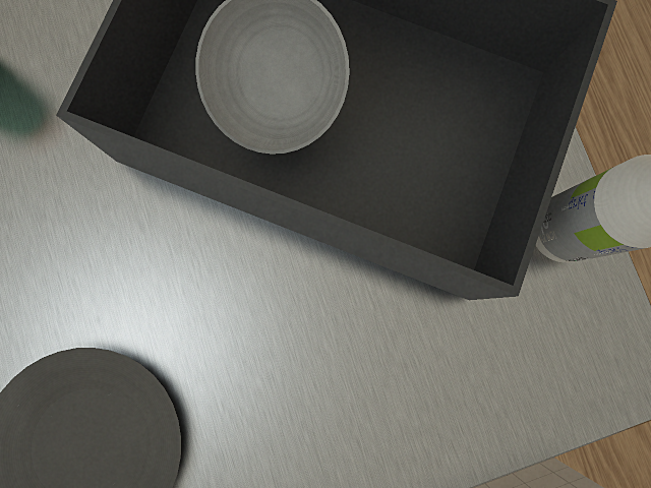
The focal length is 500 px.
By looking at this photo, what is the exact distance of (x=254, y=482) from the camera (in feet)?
1.532

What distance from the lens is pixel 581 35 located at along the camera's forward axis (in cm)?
44.9

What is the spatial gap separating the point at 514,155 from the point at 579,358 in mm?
212

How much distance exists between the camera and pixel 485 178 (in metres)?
0.509

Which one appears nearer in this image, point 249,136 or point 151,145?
point 151,145

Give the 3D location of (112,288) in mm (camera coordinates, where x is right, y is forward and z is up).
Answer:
(-208, 488, -43)

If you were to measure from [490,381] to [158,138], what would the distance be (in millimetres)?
409

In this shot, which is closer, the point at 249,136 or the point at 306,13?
the point at 306,13

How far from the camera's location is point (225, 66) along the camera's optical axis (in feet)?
1.493

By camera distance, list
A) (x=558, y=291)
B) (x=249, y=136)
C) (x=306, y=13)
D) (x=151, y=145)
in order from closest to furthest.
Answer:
(x=151, y=145) → (x=306, y=13) → (x=249, y=136) → (x=558, y=291)

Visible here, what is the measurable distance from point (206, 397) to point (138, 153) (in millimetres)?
234

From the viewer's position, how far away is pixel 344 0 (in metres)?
0.532

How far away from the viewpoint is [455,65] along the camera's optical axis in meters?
0.525

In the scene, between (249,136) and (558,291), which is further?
(558,291)

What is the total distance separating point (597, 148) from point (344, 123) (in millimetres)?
1018

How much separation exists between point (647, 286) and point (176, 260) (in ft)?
3.904

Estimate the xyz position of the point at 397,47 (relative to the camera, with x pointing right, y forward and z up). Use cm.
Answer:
(7.5, 52.6, 20.7)

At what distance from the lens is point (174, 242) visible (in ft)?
1.627

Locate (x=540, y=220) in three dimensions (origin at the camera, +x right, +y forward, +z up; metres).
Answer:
(0.165, 0.384, 0.018)

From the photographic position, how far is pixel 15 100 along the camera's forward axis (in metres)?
0.512

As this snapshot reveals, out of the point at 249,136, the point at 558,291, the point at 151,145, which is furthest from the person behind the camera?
the point at 558,291

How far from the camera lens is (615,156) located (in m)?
1.268

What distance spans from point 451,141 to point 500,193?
2.88 inches
